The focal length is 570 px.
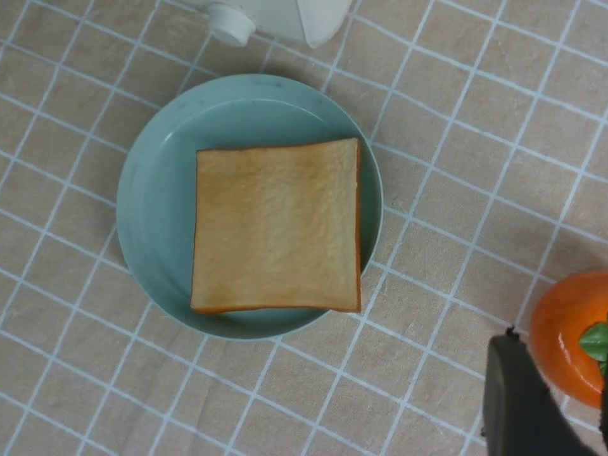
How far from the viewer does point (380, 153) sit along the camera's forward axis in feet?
1.346

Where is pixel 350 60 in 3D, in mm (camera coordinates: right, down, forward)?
(34, -123, 424)

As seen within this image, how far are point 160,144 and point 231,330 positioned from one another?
5.76 inches

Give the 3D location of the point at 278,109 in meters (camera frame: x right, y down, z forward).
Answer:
(-0.018, -0.085, 0.416)

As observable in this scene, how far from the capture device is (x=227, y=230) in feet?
1.240

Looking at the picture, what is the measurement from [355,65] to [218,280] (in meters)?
0.185

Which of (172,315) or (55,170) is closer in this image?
(172,315)

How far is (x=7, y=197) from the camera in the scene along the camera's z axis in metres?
0.450

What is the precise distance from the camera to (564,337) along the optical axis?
32.5 cm

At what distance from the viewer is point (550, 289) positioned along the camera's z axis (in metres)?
0.347

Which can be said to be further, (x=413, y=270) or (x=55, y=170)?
(x=55, y=170)

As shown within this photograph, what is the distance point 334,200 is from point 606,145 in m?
0.194

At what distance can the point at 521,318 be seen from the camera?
0.383 metres

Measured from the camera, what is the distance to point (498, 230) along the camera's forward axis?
0.392 metres

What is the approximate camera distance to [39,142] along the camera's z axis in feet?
1.484

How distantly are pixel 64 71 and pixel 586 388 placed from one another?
428 millimetres

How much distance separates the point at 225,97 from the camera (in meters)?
0.421

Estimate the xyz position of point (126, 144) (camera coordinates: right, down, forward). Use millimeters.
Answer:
(-132, -62, 442)

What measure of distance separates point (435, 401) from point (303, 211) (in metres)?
0.157

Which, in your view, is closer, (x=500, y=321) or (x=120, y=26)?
(x=500, y=321)

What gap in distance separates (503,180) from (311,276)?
152 mm
